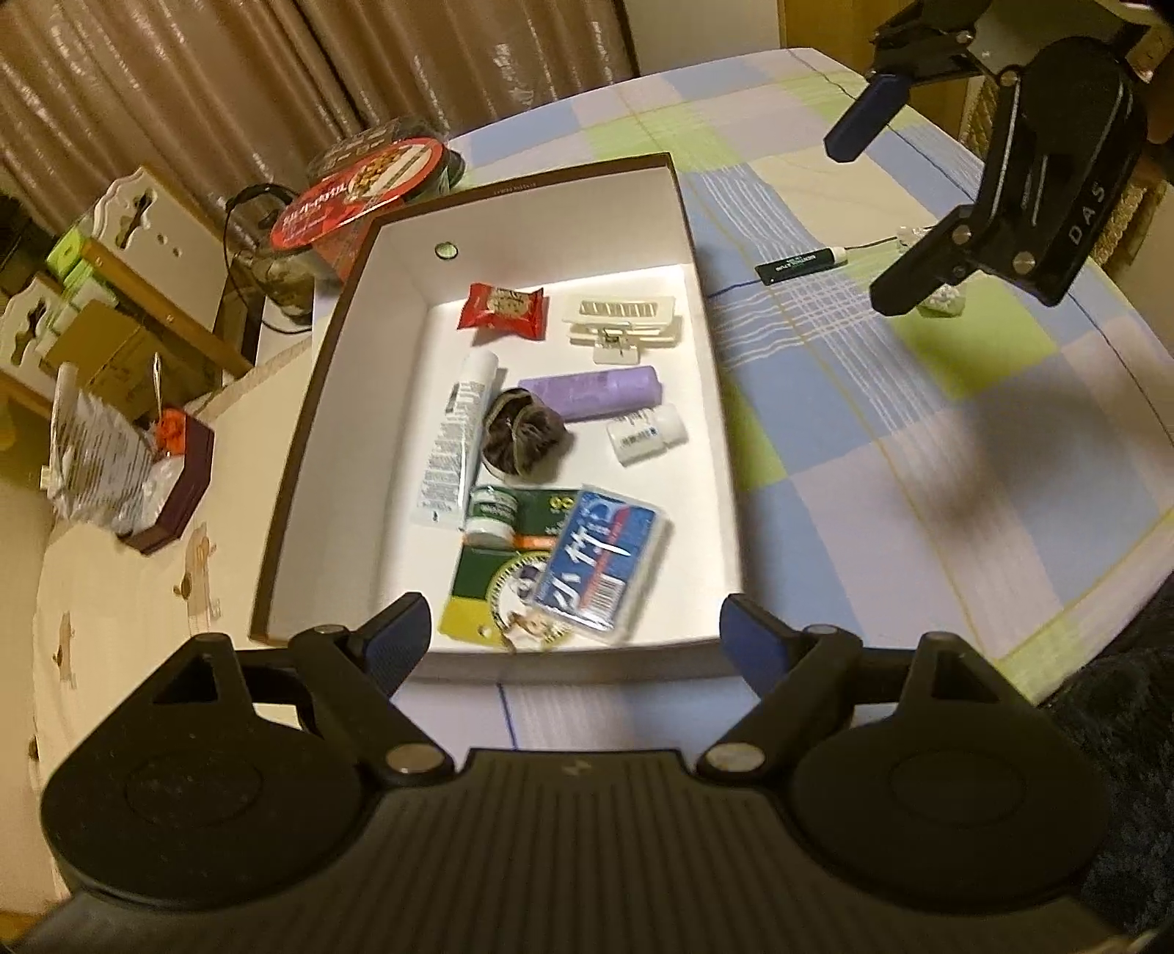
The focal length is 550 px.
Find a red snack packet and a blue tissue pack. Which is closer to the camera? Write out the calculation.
Red snack packet: pixel (503, 309), depth ≈ 43.2 cm
Blue tissue pack: pixel (602, 562), depth ≈ 30.9 cm
Compare the depths: 30.9 < 43.2
Closer: blue tissue pack
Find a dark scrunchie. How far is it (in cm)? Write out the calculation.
Position in the image: (522, 437)
Edge pixels: (488, 466), (543, 403)
Apparent size = √((543 - 488)² + (466 - 403)²) = 84 px
Real size ≈ 5.6 cm
Distance from the camera = focal length · real size / apparent size = 550 · 5.6 / 84 = 36.7 cm
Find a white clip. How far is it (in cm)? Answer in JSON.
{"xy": [624, 323], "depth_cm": 39.5}
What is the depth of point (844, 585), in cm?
30.1
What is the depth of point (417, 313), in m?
0.474
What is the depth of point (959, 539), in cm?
29.0
